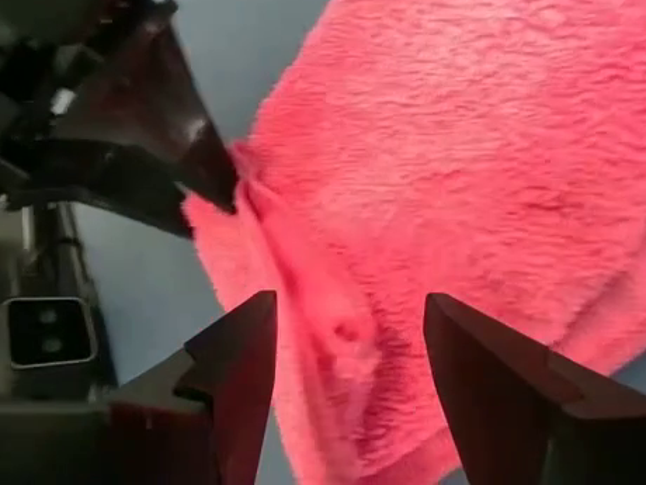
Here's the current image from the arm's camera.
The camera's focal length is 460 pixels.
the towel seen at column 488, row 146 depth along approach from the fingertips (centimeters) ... 4
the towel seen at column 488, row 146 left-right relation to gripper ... right
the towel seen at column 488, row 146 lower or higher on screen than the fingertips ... higher
